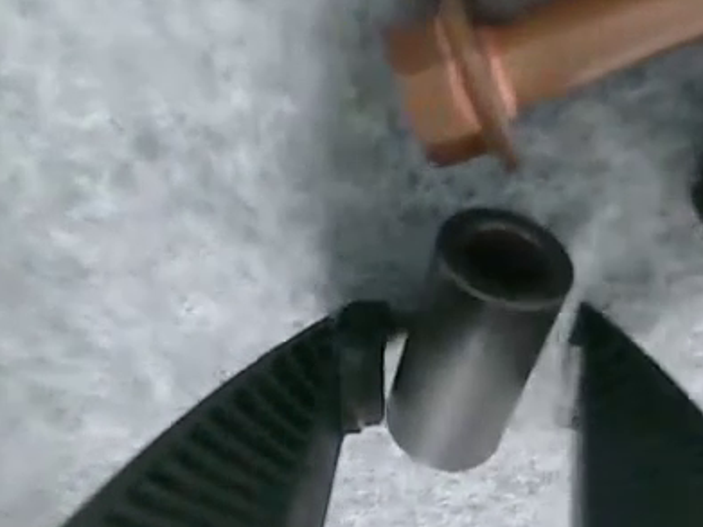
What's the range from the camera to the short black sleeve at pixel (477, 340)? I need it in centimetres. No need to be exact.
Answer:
10
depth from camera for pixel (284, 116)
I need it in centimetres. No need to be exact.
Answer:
10
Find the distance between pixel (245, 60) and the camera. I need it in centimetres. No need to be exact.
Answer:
9
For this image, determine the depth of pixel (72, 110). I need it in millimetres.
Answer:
100
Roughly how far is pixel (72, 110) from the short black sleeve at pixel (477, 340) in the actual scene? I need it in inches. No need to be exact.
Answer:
2
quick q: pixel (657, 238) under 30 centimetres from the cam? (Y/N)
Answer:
Y
